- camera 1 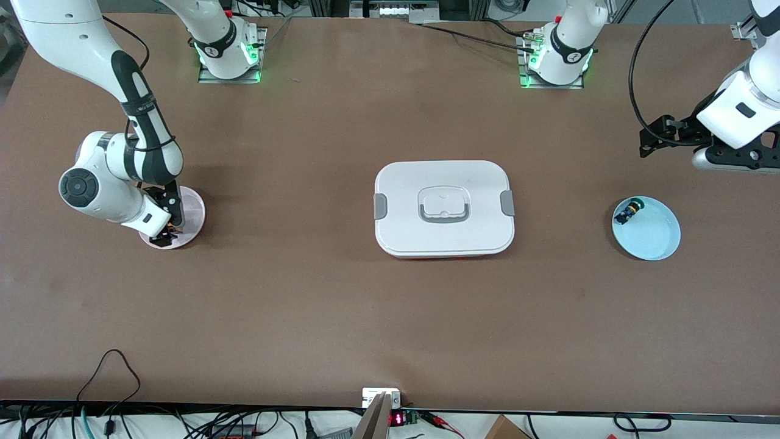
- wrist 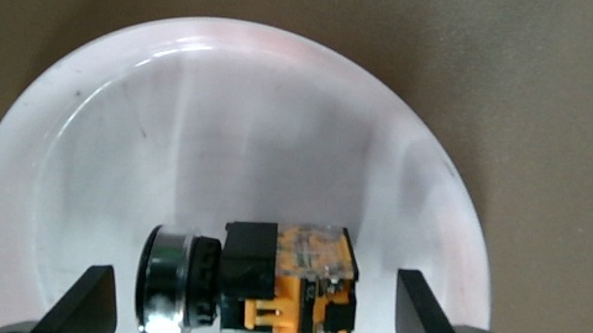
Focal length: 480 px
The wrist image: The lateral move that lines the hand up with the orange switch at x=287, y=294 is one centimetre right.
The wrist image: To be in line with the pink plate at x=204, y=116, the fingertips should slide two centimetres left.
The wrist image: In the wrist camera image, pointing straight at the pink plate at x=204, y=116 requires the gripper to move up.
